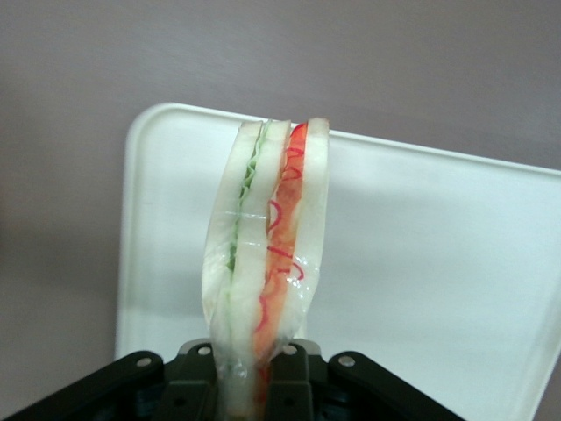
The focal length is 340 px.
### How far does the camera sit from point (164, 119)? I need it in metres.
0.248 m.

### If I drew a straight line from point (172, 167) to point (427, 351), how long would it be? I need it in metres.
0.273 m.

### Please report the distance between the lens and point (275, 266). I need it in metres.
0.120 m.

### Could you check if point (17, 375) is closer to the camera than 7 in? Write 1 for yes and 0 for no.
0

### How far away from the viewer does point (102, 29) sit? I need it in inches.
9.2 in.

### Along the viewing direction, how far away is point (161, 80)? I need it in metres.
0.243 m.

